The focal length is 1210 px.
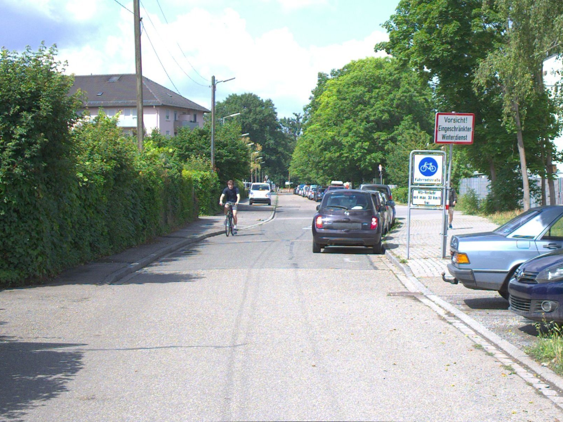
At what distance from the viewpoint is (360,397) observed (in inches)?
356

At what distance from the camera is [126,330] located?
42.5ft

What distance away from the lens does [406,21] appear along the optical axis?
54.0 meters

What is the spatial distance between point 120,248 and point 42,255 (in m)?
7.90

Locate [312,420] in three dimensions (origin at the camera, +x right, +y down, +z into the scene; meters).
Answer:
(0.21, 1.40, 8.13)

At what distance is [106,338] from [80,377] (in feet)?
8.32

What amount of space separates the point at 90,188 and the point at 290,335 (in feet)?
35.2

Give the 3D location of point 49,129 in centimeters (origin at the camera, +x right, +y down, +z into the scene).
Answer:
(-350, -123, 1823)

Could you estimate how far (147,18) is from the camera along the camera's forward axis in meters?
31.9

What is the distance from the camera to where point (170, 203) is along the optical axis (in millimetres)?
37213

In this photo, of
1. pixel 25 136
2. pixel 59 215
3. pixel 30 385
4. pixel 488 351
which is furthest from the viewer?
pixel 59 215

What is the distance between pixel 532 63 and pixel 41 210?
14562 millimetres

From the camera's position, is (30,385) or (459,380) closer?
(30,385)

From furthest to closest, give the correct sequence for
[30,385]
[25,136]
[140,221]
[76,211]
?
1. [140,221]
2. [76,211]
3. [25,136]
4. [30,385]

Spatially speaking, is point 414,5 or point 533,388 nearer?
point 533,388

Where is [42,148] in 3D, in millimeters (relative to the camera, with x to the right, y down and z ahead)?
(-3614, -929, 18242)

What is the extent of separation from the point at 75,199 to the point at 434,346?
10388 mm

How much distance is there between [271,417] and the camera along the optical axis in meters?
8.21

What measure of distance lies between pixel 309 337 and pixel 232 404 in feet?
13.1

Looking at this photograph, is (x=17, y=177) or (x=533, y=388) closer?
(x=533, y=388)

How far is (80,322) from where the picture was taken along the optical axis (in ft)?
44.5

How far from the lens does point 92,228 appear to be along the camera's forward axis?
909 inches

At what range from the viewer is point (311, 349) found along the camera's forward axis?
11.7 m
